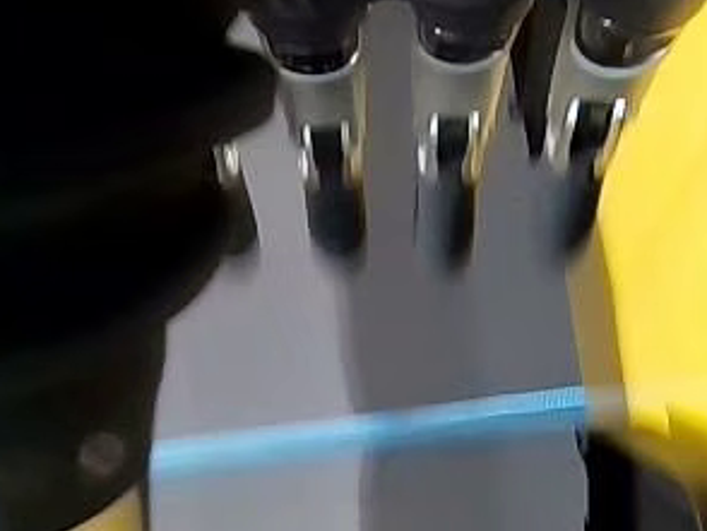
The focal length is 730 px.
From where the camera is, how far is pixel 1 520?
7.8cm

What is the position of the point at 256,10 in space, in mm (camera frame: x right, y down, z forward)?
(-9, -22, 69)

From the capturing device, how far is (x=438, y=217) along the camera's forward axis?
0.563ft

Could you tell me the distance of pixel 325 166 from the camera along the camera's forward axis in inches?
5.96

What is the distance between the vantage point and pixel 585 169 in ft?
0.47

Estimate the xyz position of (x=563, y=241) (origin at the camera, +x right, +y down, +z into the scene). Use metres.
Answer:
(0.048, -0.005, 0.165)

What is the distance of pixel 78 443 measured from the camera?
0.07 m

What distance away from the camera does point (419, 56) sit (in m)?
0.14

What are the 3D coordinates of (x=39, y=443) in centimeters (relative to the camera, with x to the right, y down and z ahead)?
(-3.0, 1.7, 7.0)

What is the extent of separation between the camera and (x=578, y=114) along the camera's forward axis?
125 mm

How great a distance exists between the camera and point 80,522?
3.37 inches

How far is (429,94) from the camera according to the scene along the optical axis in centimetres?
14.7
